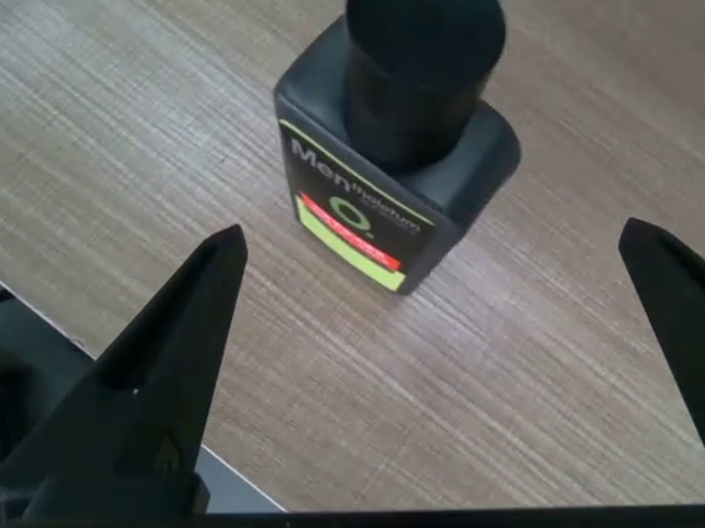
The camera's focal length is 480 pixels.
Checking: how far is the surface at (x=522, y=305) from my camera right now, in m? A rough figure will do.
0.22 m
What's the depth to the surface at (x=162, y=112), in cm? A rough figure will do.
23 cm
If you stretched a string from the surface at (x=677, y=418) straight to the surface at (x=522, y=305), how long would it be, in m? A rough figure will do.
0.09 m
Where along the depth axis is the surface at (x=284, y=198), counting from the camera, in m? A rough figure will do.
0.23 m
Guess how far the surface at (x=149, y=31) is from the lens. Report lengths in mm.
245 mm
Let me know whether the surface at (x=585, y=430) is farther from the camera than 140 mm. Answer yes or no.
yes
